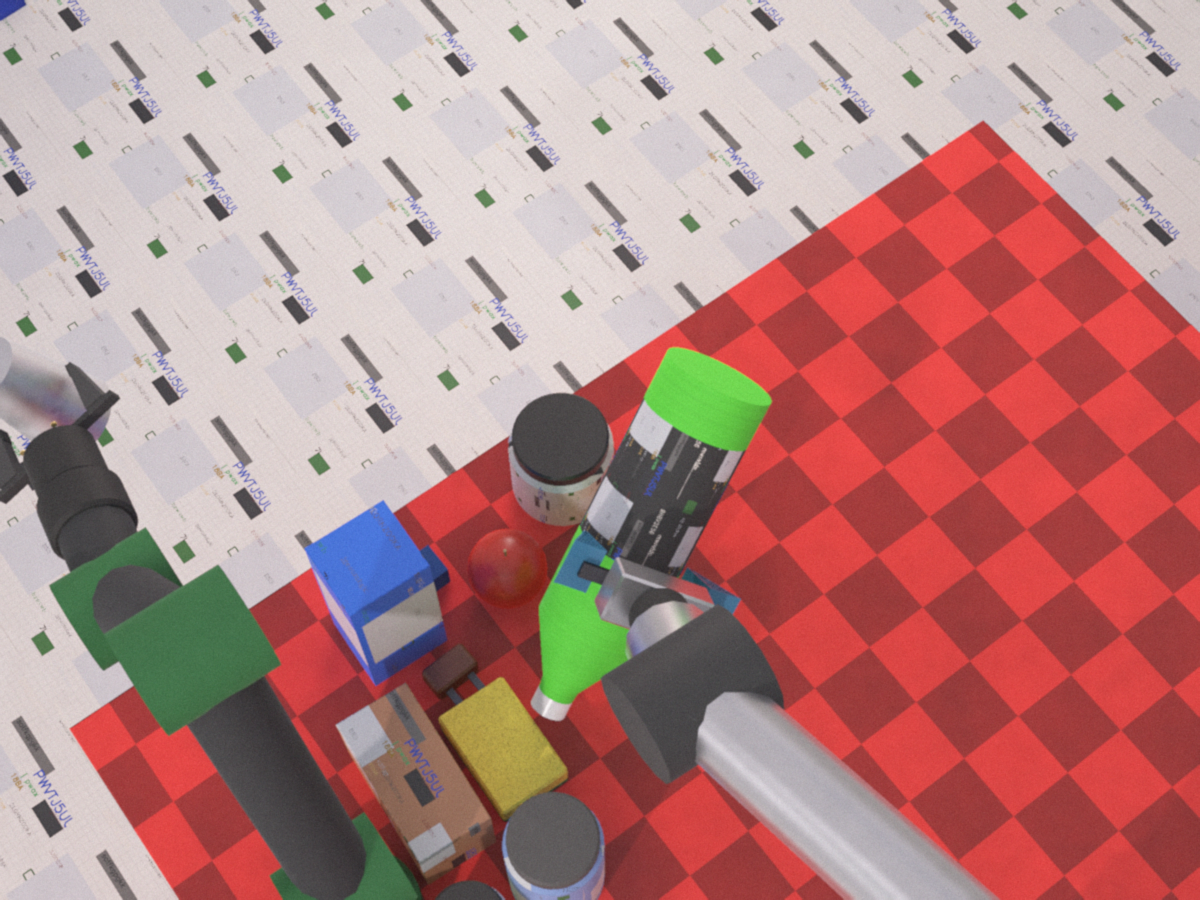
**Compute the depth of point (904, 585) in camera coordinates.
(a) 3.33 m
(b) 1.52 m**
b

**What's the distance from my viewpoint to point (1161, 93)?
(a) 24.22 m
(b) 5.33 m
(c) 11.36 m
(d) 2.50 m**
d

**camera to the box near (417, 783) distance pls
(a) 0.68 m
(b) 1.37 m**
b

**Say how far the jar near (559, 457) is from the box near (417, 783).
(a) 0.29 m
(b) 0.60 m**
a

**Can you tell me whether the jar near (559, 457) or point (20, 875) is closer to the camera?
(a) the jar near (559, 457)
(b) point (20, 875)**
a

**Give the depth of point (481, 549) relative to the camera.
(a) 1.48 m
(b) 7.13 m
(c) 3.24 m**
a

**Say the depth of the sponge near (503, 748).
(a) 1.43 m
(b) 2.05 m**
a

